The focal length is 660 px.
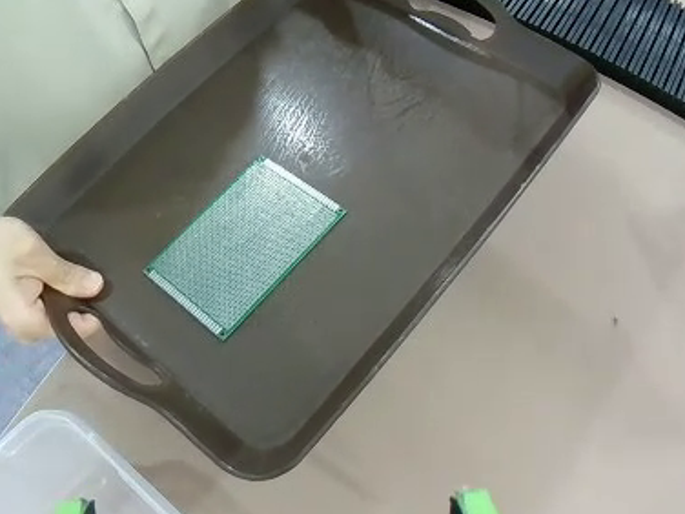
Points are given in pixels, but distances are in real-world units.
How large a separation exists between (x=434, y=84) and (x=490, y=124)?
61 millimetres

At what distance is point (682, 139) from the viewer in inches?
25.81

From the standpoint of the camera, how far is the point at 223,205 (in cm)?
49.5

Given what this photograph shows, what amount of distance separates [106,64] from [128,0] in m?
0.061

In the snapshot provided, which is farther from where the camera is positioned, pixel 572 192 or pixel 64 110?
pixel 572 192

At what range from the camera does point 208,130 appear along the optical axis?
0.534 meters

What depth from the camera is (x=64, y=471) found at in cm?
48.0

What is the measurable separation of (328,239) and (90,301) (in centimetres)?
18.3

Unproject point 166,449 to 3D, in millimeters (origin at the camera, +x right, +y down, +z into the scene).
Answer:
(-145, 160, 519)

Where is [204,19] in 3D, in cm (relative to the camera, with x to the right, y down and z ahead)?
(-12.7, -22.9, 59.5)

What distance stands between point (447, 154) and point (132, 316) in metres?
0.265

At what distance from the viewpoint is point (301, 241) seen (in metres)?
0.474

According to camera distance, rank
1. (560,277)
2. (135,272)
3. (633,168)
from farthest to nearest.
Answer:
(633,168), (560,277), (135,272)

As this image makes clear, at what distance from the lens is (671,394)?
0.530 meters

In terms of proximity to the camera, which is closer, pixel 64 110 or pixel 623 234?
pixel 64 110

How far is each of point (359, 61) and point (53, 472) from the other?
1.409ft

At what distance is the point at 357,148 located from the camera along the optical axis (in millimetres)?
508

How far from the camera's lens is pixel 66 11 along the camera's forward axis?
0.478m

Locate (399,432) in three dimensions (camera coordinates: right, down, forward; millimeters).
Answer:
(48, 142, 522)

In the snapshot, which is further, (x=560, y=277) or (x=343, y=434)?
(x=560, y=277)

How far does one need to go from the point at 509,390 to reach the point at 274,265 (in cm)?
22.8

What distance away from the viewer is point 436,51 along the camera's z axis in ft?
1.809

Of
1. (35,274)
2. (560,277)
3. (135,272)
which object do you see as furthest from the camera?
(560,277)
